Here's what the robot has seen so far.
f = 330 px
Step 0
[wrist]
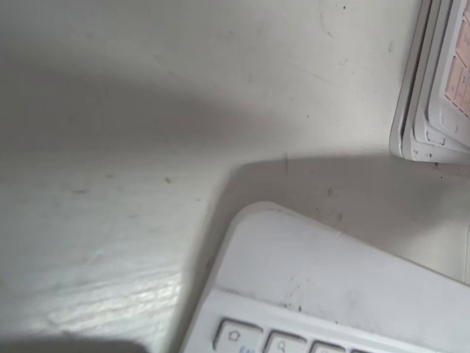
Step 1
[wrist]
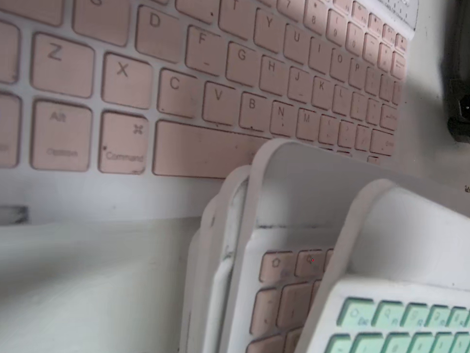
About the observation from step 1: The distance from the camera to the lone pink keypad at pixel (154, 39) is 123 millimeters.
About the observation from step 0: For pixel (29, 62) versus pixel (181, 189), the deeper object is pixel (181, 189).
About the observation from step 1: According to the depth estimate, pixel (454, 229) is 99 millimeters from the camera.
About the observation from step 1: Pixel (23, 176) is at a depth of 110 millimeters.
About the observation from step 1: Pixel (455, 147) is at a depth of 292 millimeters.
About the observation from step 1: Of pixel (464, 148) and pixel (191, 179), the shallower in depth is pixel (191, 179).
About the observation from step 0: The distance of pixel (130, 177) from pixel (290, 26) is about 64 millimeters.
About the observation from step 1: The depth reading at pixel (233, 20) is 139 millimeters.
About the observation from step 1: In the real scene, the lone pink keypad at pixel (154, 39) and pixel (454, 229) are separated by 121 millimeters, point to point.
